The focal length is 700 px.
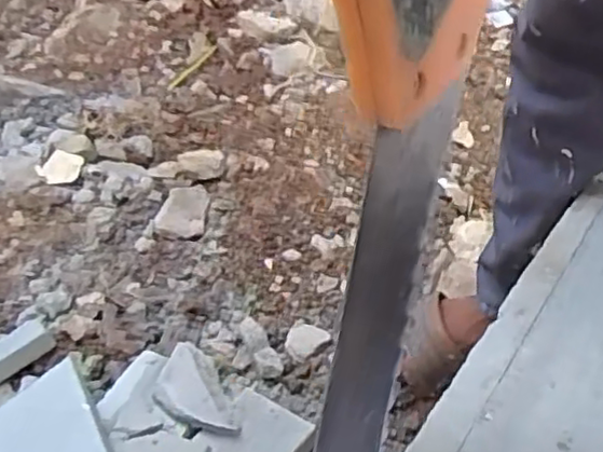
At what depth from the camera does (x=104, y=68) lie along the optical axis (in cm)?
127.3

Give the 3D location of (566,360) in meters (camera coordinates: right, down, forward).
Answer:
(0.183, 0.094, 0.454)

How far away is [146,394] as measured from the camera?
2.561 feet

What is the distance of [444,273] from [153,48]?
0.720m

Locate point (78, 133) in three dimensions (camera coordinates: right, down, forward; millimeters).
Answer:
(-321, -138, 1153)

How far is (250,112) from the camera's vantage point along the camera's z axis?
1207 mm

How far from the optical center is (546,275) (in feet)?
1.723

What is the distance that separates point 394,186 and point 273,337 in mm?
620

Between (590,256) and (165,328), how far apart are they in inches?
21.64

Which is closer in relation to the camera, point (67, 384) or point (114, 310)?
point (67, 384)

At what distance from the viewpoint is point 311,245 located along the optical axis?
97.7 centimetres

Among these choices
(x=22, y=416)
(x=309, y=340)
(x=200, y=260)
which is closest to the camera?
(x=22, y=416)

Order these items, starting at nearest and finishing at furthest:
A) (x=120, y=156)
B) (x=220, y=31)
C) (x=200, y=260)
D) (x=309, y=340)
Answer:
(x=309, y=340), (x=200, y=260), (x=120, y=156), (x=220, y=31)

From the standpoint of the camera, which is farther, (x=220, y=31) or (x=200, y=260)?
(x=220, y=31)

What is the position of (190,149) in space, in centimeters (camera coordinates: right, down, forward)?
(-15.9, -11.7, 113.8)

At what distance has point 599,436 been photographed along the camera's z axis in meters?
0.401

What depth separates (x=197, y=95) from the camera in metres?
1.247

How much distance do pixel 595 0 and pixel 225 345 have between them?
0.608m

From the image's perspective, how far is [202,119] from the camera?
3.973ft

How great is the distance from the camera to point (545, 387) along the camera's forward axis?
441mm

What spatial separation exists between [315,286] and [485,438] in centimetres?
52.2

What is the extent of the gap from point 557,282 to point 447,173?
0.571m

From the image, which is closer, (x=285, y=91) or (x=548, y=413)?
(x=548, y=413)
